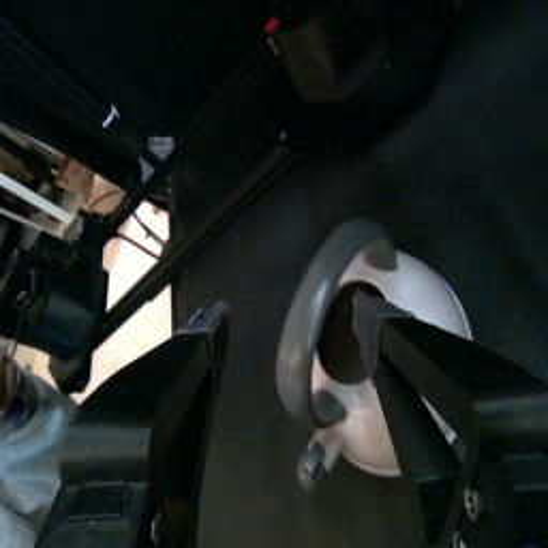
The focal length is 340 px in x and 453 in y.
[INFO] foreground pick, pixel [356, 105] vs pixel [416, 200]: Pixel [416, 200].
[INFO] range to pixel [223, 501]: 0.313 m.
[INFO] camera-to-pixel [290, 452] distance: 0.290 m.
[INFO] depth to pixel [131, 418]: 0.073 m.
